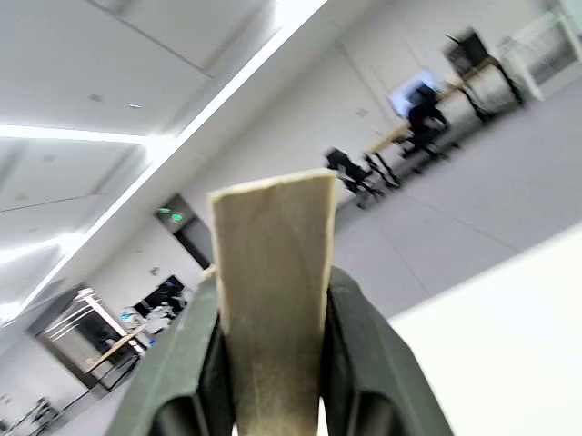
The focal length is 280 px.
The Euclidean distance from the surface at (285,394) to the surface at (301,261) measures 3.6 centimetres.
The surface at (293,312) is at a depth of 6.3 centimetres.
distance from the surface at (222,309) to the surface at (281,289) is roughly 1.4 centimetres
